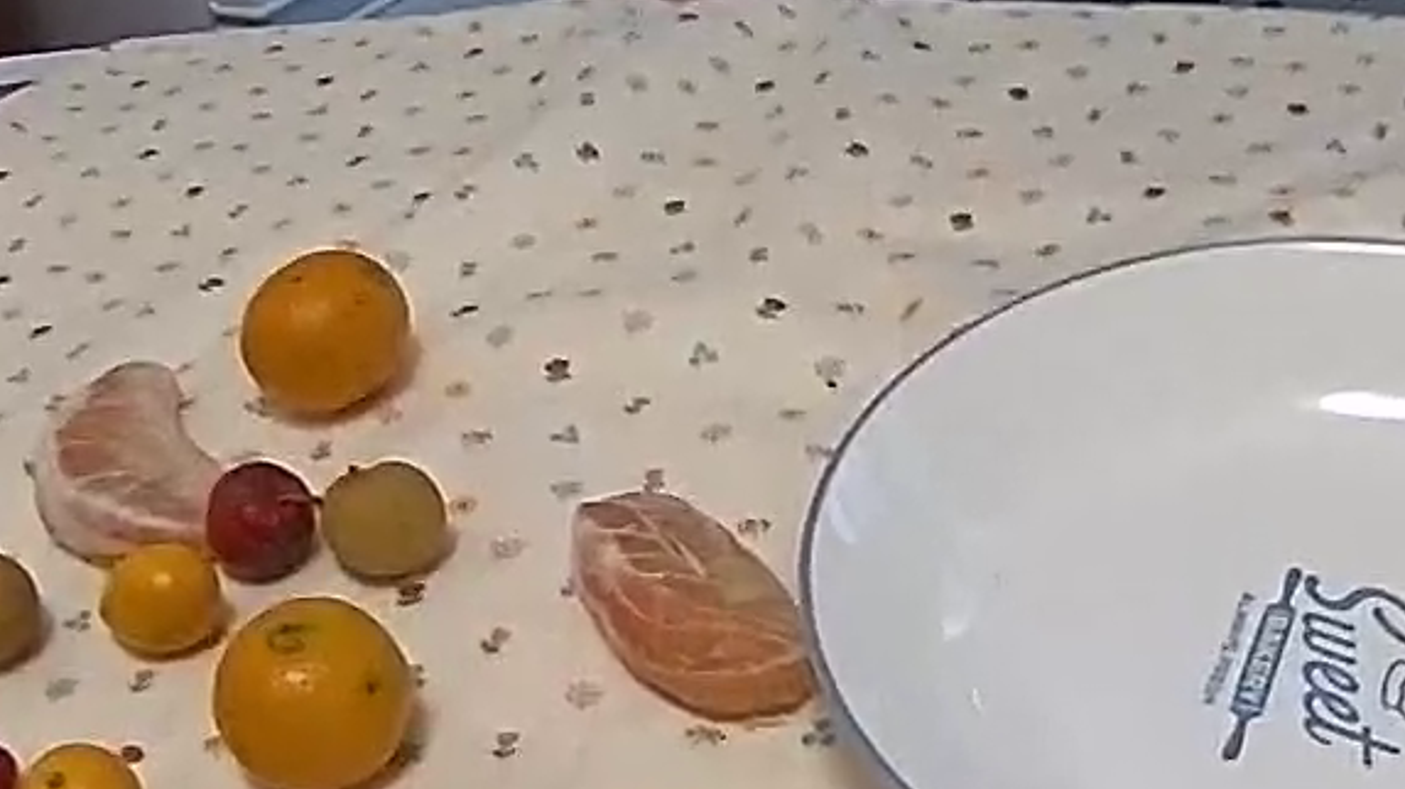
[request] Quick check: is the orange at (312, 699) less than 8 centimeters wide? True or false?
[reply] True.
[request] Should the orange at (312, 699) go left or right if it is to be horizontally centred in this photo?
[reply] right
